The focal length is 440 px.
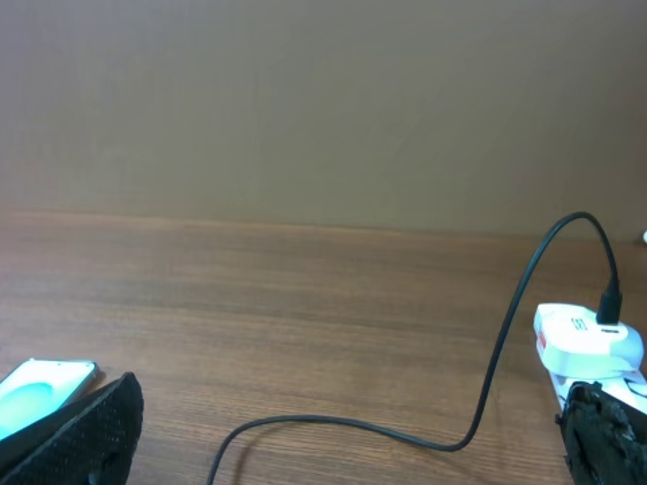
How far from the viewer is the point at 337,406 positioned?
33.6 cm

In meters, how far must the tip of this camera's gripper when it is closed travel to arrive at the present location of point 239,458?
0.241

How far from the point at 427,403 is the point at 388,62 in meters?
0.407

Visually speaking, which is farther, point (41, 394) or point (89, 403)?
point (41, 394)

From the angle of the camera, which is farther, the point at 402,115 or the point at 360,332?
the point at 402,115

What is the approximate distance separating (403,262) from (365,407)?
24.3 cm

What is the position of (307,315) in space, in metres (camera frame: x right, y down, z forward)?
(-0.015, 0.075, 0.447)

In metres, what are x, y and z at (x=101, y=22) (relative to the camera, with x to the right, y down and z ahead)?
(-0.290, -0.290, 0.590)

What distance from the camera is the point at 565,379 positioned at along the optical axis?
1.053ft

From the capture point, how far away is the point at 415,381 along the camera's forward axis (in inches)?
14.03

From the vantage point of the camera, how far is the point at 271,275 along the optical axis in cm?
52.6

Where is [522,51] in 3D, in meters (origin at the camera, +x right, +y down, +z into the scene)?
(0.239, -0.229, 0.506)

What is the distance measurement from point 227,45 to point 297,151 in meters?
0.161

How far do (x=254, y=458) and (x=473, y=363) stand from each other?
0.197 m

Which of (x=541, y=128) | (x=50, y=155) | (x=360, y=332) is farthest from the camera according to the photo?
(x=50, y=155)

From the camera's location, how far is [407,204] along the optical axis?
0.619 m

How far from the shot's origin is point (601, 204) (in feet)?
1.853

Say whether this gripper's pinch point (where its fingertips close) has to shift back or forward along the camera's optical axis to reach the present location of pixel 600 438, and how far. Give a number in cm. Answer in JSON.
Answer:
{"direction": "back", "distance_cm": 1.7}

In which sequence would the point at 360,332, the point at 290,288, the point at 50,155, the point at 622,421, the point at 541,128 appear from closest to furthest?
the point at 622,421 → the point at 360,332 → the point at 290,288 → the point at 541,128 → the point at 50,155

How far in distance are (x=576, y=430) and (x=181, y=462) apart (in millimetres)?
280

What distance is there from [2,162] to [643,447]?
87.1 centimetres

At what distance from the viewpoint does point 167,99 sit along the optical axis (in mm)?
618

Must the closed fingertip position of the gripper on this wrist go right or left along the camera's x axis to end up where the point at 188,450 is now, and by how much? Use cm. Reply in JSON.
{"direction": "left", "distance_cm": 9.9}

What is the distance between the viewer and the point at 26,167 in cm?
71.4

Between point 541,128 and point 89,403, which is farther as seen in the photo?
point 541,128

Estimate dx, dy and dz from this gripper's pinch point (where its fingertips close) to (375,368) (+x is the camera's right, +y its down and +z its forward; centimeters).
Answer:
(3.9, 7.3, 27.7)

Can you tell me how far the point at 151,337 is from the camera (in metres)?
0.426
